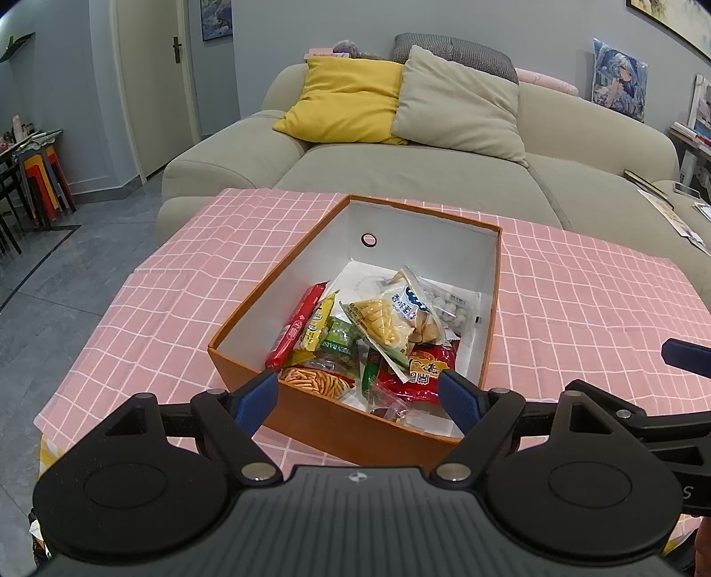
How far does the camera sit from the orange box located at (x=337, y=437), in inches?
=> 10.0
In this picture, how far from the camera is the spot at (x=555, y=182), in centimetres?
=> 81.3
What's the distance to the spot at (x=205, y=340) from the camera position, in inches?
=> 15.2
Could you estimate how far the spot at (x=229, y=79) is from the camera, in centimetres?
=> 205.6
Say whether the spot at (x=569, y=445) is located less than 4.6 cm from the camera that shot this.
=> no
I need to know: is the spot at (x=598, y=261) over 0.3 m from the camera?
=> yes
